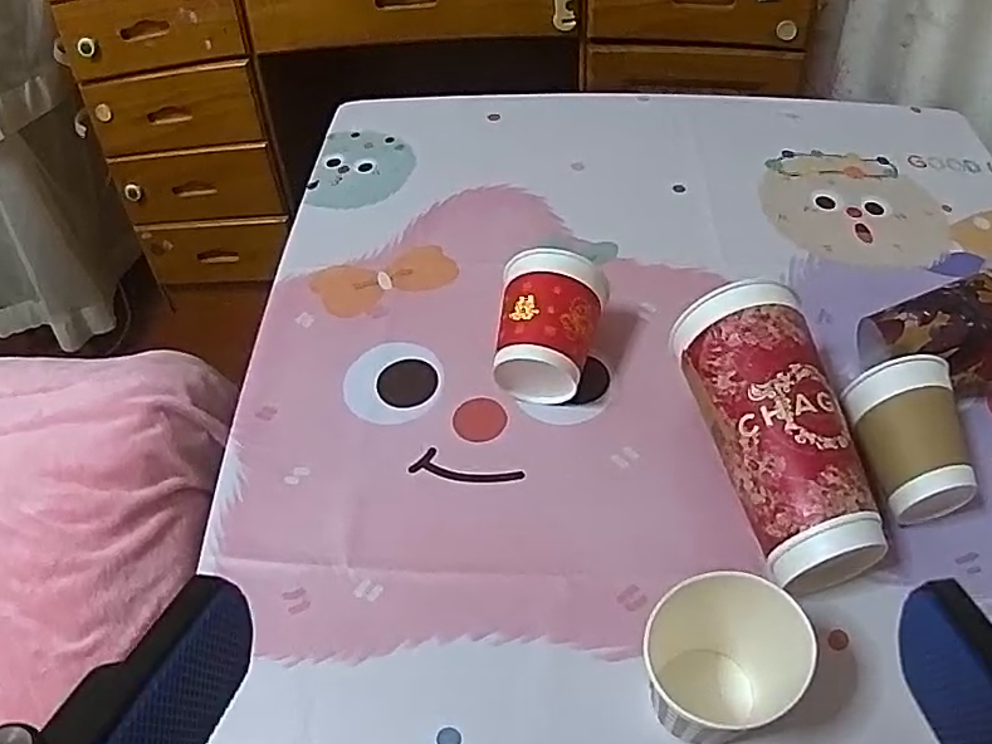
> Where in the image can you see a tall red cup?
783,420
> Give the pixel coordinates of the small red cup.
548,326
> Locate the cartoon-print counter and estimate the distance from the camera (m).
474,557, 0.50 m
